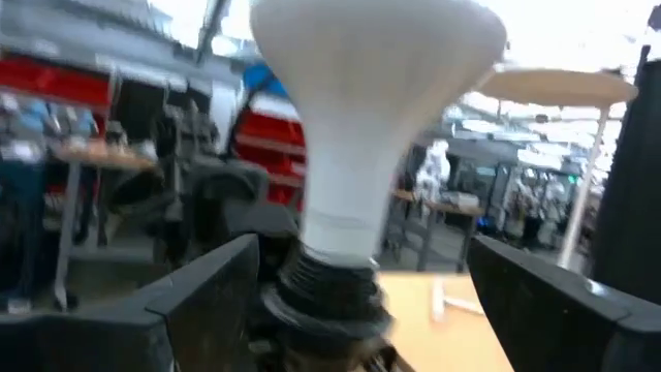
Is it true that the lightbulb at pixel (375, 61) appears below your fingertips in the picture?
No.
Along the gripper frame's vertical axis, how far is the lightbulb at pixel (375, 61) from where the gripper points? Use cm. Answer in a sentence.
Looking through the wrist camera, the vertical separation between the gripper's forward line and the lightbulb at pixel (375, 61) is 5.6 cm up.
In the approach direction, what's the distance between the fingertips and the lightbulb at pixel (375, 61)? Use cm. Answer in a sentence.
Ignoring sideways offset, the lightbulb at pixel (375, 61) is ahead of the fingertips along the approach axis by 2.9 cm.
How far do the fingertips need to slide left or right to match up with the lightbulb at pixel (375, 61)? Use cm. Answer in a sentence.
The side offset from the fingertips to the lightbulb at pixel (375, 61) works out to 0.4 cm right.
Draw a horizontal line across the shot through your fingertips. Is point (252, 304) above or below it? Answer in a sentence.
Point (252, 304) appears below the fingertips in the shot.
